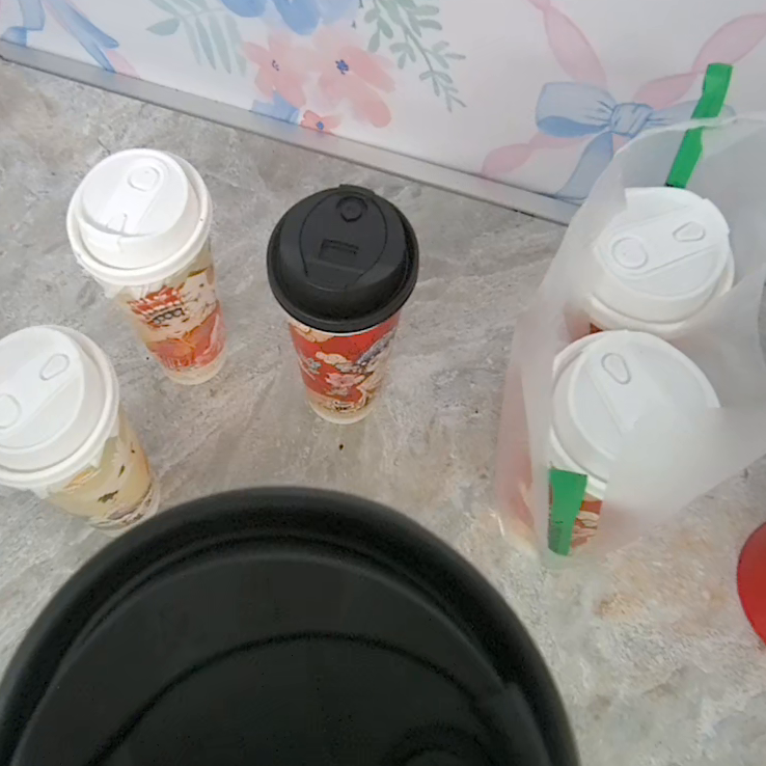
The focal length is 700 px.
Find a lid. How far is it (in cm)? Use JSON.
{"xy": [343, 257], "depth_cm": 39.7}
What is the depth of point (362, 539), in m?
0.10
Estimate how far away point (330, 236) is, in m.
0.40
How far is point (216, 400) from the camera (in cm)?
57.3
